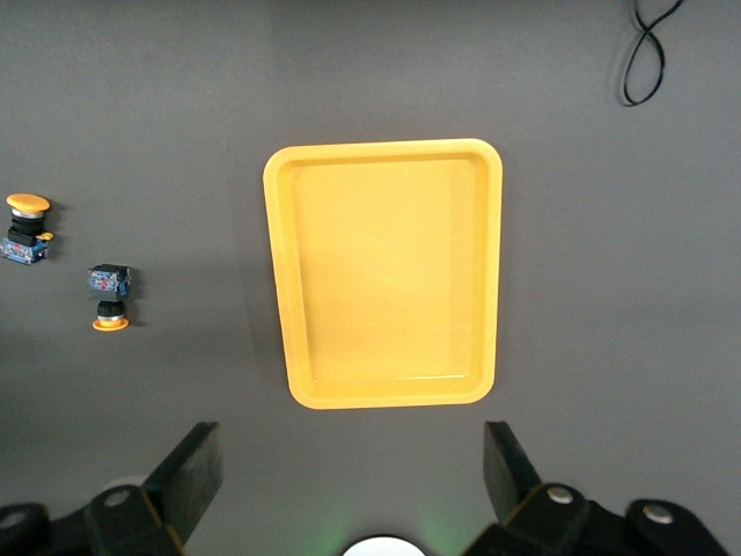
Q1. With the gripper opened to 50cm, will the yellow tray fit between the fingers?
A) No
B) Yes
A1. B

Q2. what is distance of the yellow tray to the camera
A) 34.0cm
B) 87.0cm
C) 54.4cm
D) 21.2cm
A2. C

